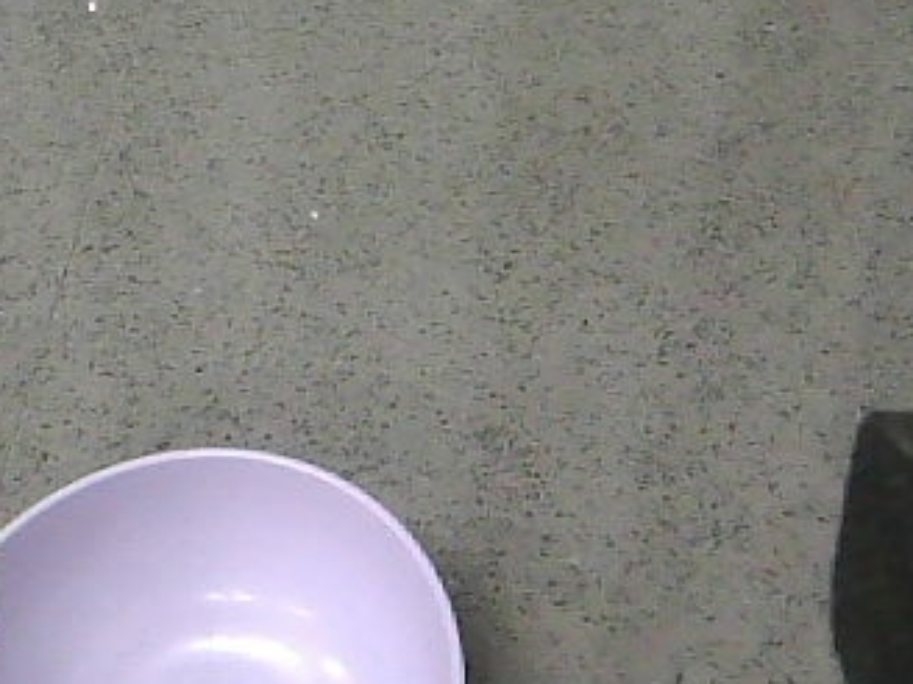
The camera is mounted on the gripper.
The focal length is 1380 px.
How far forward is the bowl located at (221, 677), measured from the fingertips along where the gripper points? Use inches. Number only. 8.1
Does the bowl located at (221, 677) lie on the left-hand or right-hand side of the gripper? left
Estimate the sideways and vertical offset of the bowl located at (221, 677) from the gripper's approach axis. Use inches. 2.1 to the left, 7.8 down
